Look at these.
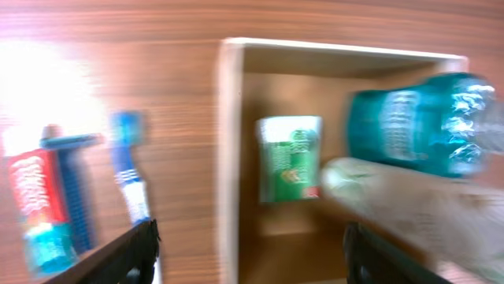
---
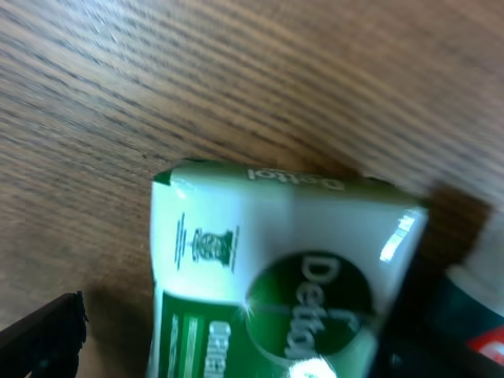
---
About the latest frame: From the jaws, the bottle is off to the right as seen in the photo.
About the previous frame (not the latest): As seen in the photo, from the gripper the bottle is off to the right.
